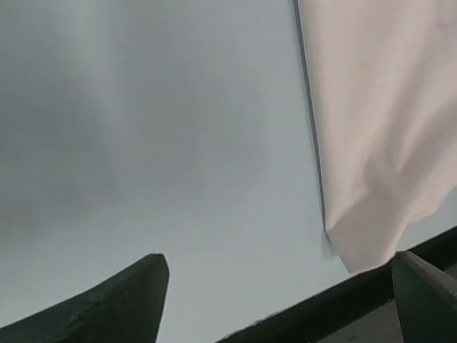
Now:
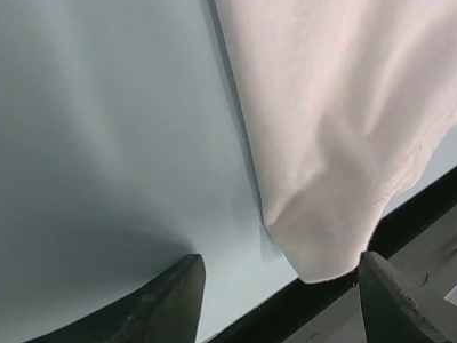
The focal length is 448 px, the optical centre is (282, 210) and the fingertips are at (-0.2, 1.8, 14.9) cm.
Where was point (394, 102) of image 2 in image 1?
[416, 153]
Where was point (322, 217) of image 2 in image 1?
[365, 225]
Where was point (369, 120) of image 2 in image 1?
[399, 163]
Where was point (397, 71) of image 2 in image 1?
[418, 134]
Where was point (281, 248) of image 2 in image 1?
[336, 248]
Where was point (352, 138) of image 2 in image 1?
[387, 174]
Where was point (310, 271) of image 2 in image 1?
[355, 264]
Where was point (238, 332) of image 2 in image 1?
[297, 317]
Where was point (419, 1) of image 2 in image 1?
[433, 91]
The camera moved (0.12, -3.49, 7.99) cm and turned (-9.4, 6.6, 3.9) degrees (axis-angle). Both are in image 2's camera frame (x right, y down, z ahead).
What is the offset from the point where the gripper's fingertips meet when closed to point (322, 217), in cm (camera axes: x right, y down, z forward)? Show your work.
In image 1: (365, 225)
Lens distortion: small
Corrected for the turn = (365, 225) rotated by (9.4, -6.6, -3.9) degrees = (311, 148)
Parallax in y = 148 − 217 = -69 px
Pixels from centre = 148 − 210 = -62 px
Depth = (focal length × move down − pixels from centre × move ahead) ÷ parallax = (448 × (-3.49) − (-62) × 7.99) ÷ (-69) = (-1563.52 − (-495.38)) ÷ (-69) = -1068.14 ÷ (-69) = 15.5 cm
Right of the camera = (x − centre x) × depth ÷ focal length = (322 − 282) × 15.5 ÷ 448 = 1.4 cm
Down from the camera = (y − centre y) × depth ÷ focal length = (217 − 210) × 15.5 ÷ 448 = 0.2 cm
Offset = (right, down, depth) − fingertips = (1.4, 0.2, 15.5) − (-0.2, 1.8, 14.9) = (1.6, -1.6, 0.6) cm
Would the fingertips close on that exact spot? maybe
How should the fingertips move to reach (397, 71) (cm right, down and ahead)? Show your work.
In image 1: (418, 134)
Lens distortion: small
Corrected for the turn = (418, 134) rotated by (9.4, -6.6, -3.9) degrees = (360, 51)
Parallax in x = 360 − 397 = -37 px
Pixels from centre = 360 − 282 = 78 px
Depth = (focal length × move right − pixels from centre × move ahead) ÷ parallax = (448 × 0.12 − 78 × 7.99) ÷ (-37) = (53.76 − 623.22) ÷ (-37) = -569.46 ÷ (-37) = 15.4 cm
Right of the camera = (x − centre x) × depth ÷ focal length = (397 − 282) × 15.4 ÷ 448 = 4.0 cm
Down from the camera = (y − centre y) × depth ÷ focal length = (71 − 210) × 15.4 ÷ 448 = -4.8 cm
Offset = (right, down, depth) − fingertips = (4.0, -4.8, 15.4) − (-0.2, 1.8, 14.9) = (4.2, -6.6, 0.5) cm
Would the fingertips close on that exact spot? no
